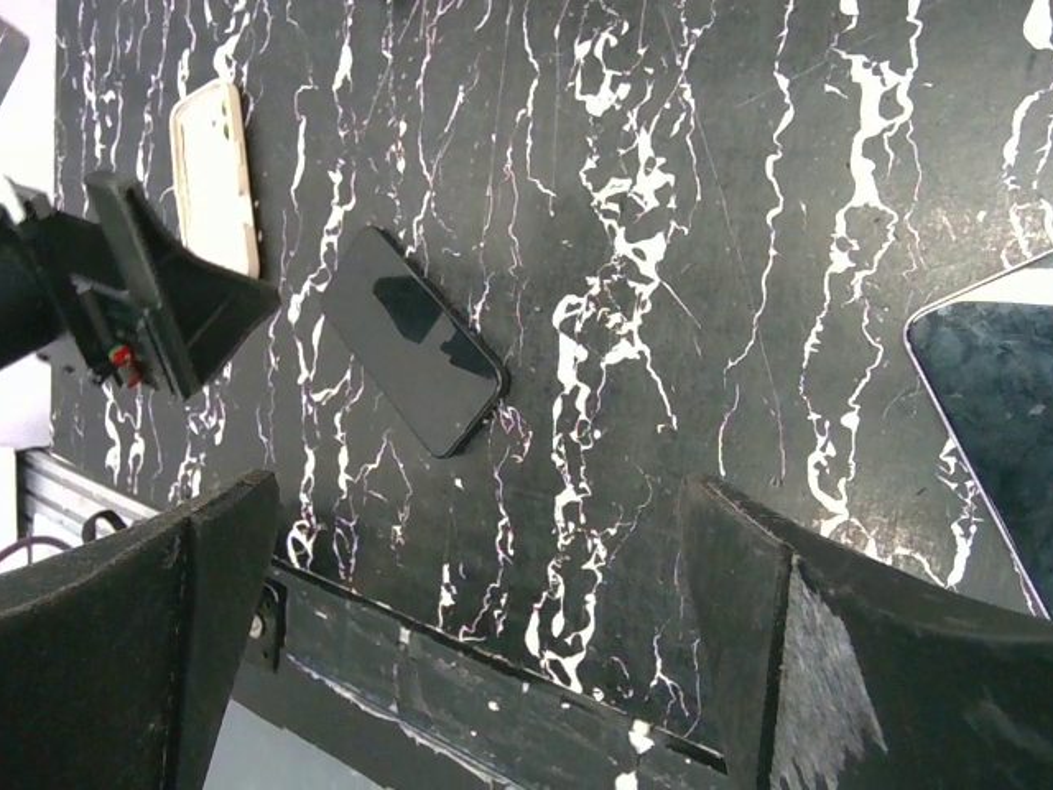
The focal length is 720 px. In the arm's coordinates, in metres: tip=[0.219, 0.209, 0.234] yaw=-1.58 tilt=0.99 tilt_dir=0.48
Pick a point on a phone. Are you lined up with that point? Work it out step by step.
Phone: pixel (440, 377)
Spot straight below the gripper: (762, 423)
Gap right in the image: about -0.188 m
Gap up in the image: about 0.020 m
Image right, in the arm's axes = (cos(yaw), sin(yaw)) = (cos(-1.58), sin(-1.58)) = (-0.009, -1.000)
Image up, in the arm's axes = (-sin(yaw), cos(yaw)) = (1.000, -0.009)
Move = gap right * image right + gap up * image up = -0.188 * (-0.009, -1.000) + 0.020 * (1.000, -0.009) = (0.022, 0.188) m
New position = tip + move = (0.219, 0.209) + (0.022, 0.188) = (0.241, 0.397) m
Distance to move = sqrt(0.022^2 + 0.188^2) = 0.189 m
Lined up (within 0.02 m)? 0.189 >= 0.02, so no
